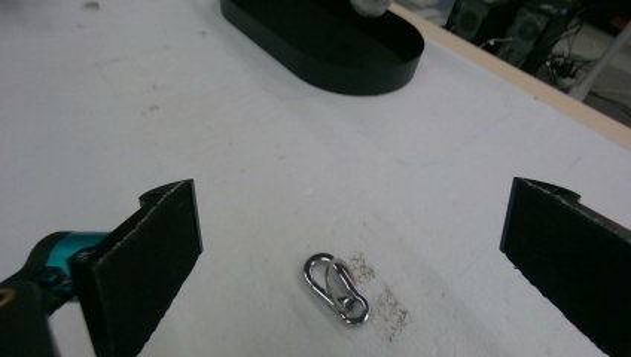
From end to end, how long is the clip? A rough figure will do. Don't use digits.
five centimetres

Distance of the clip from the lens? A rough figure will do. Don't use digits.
nineteen centimetres

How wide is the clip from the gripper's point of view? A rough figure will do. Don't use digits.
two centimetres

